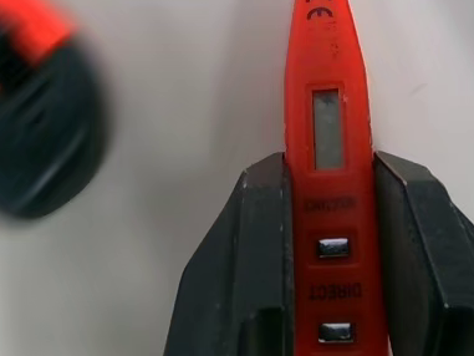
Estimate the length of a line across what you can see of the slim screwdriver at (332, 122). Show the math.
Real size ~ 1.5 cm
Opposite edges: (285, 125), (368, 121)
Size in pixels = sqrt((368 - 285)**2 + (125 - 121)**2) = 83 px
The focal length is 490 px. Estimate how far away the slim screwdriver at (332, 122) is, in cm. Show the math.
Depth = focal length * real size / size in pixels = 490 * 1.5 / 83 = 8.9 cm
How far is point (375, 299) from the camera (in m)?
0.081
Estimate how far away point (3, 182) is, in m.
0.098
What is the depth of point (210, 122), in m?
0.111
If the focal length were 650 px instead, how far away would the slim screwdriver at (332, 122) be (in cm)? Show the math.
Depth = focal length * real size / size in pixels = 650 * 1.5 / 83 = 11.7 cm
